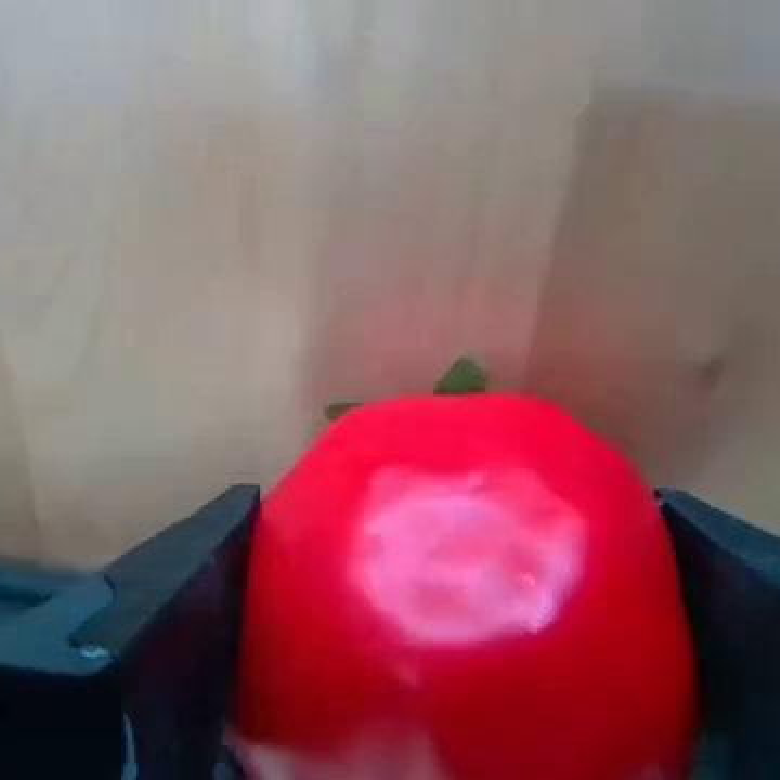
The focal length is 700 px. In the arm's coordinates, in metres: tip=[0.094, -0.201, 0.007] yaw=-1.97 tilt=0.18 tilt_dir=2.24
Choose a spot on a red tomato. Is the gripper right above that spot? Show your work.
Red tomato: at (462, 586)
Where the gripper would land: (434, 519)
Error right in the picture ≈ 0.003 m
Error up in the picture ≈ 0.013 m (measured in the arm's xy plane; from this camera angle, the point appears below the landing spot)
Picture right, in the arm's axes = (cos(yaw), sin(yaw)) = (cos(-1.97), sin(-1.97)) = (-0.389, -0.921)
Picture up, in the arm's axes = (-sin(yaw), cos(yaw)) = (0.921, -0.389)
Move = error right × picture right + error up × picture up = 0.003 × (-0.389, -0.921) + 0.013 × (0.921, -0.389) = (0.011, -0.008) m
New position = tip + move = (0.094, -0.201) + (0.011, -0.008) = (0.105, -0.209) m
Length of the move = √(0.011² + (-0.008)²) = 0.014 m
Lined up (within 0.02 m)? 0.014 < 0.02, so yes
